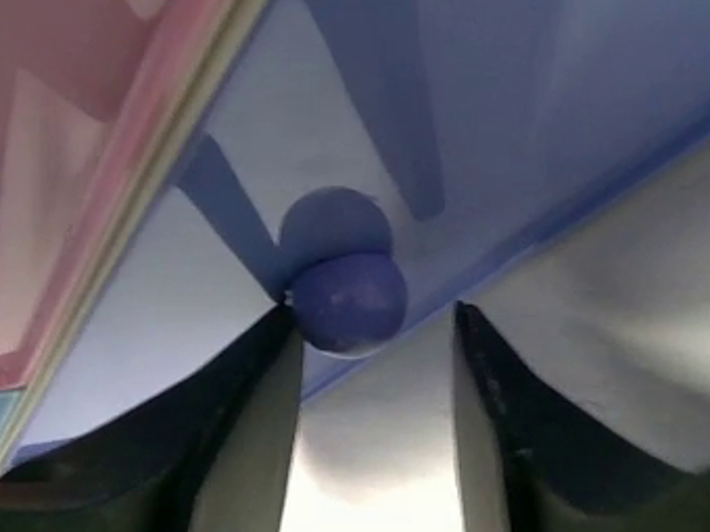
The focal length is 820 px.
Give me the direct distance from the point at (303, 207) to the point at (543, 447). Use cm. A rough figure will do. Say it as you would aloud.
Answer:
five centimetres
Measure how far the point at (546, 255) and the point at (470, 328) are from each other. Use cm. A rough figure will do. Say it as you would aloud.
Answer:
three centimetres
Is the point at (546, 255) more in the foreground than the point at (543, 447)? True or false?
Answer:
false
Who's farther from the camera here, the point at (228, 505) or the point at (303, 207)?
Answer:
the point at (303, 207)
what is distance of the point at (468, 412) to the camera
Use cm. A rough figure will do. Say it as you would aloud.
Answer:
eleven centimetres
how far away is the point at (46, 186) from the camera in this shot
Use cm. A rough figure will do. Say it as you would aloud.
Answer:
ten centimetres
